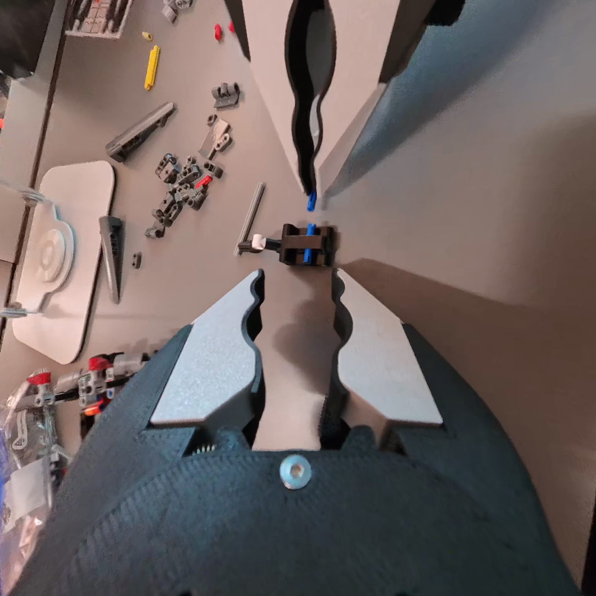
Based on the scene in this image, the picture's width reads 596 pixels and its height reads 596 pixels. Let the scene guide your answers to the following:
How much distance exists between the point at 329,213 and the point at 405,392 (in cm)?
12.4

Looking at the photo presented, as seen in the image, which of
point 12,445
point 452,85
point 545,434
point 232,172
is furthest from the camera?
point 12,445

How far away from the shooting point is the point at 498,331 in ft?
0.40

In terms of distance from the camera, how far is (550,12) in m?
0.12

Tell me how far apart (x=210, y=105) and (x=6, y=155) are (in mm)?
446

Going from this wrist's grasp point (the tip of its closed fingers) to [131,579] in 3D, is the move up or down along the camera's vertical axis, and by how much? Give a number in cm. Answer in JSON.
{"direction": "down", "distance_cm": 5.8}

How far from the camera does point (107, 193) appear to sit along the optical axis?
0.27m

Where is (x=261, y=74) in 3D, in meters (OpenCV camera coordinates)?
(-0.016, -0.099, 0.111)

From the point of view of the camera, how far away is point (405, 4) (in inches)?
3.05

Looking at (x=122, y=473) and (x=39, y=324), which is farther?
(x=39, y=324)

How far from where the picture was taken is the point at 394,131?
0.15m

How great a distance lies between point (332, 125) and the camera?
112 millimetres

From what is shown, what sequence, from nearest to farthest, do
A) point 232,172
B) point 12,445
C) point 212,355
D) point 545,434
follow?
point 212,355
point 545,434
point 232,172
point 12,445

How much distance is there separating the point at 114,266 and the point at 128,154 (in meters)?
0.12

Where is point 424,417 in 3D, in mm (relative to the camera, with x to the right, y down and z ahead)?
(32, 30, 63)

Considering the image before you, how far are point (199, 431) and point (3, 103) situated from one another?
4.29m

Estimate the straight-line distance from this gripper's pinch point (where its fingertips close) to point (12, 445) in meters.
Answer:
0.34

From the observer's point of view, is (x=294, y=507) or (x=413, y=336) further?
(x=413, y=336)

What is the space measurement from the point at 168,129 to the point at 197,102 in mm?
39

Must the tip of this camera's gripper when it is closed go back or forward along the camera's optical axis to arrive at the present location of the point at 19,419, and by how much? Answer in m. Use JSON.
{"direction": "forward", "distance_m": 0.109}

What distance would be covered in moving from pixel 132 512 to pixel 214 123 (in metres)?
0.25

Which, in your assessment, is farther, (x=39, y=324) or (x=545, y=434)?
(x=39, y=324)

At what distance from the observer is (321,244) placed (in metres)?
0.15

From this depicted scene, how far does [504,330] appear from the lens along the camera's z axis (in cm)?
11.9

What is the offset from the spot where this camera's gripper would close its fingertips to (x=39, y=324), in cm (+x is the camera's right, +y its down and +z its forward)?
(-31.2, 4.7, 15.0)

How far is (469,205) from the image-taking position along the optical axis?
0.427ft

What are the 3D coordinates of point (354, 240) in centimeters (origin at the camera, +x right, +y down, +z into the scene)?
(3.5, -3.5, 15.4)
